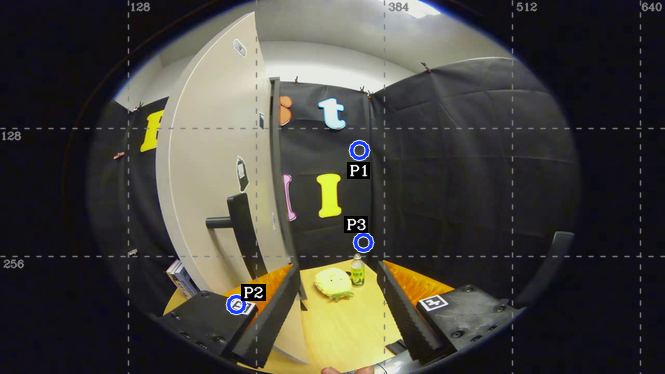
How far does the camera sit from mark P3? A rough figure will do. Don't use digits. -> one hundred thirteen centimetres
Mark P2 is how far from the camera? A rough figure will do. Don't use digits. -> six centimetres
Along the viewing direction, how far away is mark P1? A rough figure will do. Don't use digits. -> one hundred two centimetres
